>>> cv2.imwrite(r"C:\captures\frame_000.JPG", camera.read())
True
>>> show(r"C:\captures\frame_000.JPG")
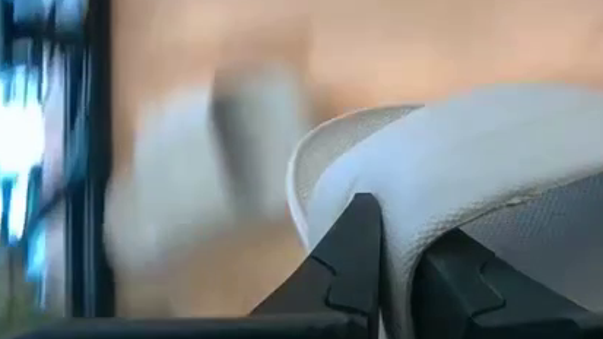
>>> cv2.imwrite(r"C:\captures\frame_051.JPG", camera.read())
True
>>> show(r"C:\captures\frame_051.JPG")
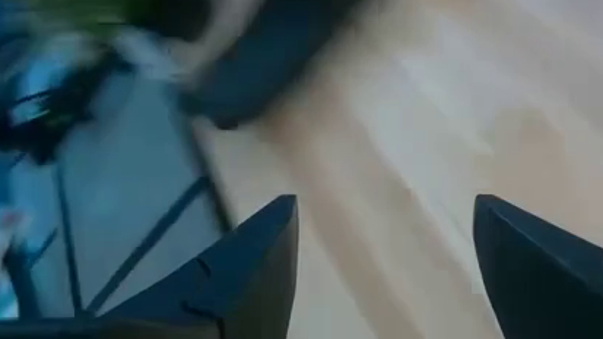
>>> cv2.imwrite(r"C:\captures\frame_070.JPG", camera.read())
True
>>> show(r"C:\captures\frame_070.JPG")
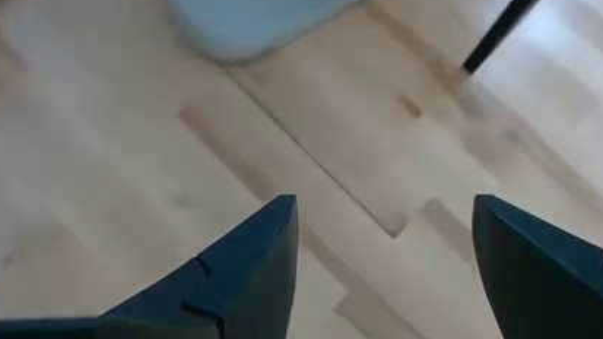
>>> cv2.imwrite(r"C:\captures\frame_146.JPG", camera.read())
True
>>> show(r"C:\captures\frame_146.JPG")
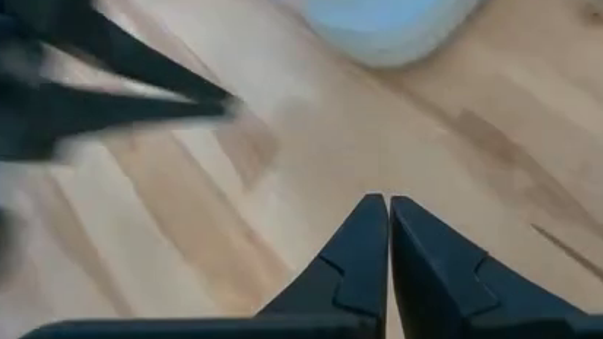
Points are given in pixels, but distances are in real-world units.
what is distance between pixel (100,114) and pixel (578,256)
18.3 cm
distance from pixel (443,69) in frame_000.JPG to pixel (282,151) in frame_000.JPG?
12.6 cm
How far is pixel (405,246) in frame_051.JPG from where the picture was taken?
29.0 cm
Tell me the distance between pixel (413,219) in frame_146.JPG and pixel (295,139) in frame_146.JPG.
15.4 cm
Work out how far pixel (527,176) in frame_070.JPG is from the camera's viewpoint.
33.6 cm
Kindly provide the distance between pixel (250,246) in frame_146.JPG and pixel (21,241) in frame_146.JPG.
19.2 cm
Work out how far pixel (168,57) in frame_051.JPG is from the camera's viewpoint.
53.3 cm
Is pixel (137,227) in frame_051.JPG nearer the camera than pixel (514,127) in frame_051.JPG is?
nope
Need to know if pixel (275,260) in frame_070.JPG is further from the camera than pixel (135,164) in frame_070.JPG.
nope
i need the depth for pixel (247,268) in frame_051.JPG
7.2 cm
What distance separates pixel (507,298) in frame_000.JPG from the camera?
6.1 cm
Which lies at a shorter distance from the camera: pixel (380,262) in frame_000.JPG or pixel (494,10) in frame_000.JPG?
pixel (380,262) in frame_000.JPG
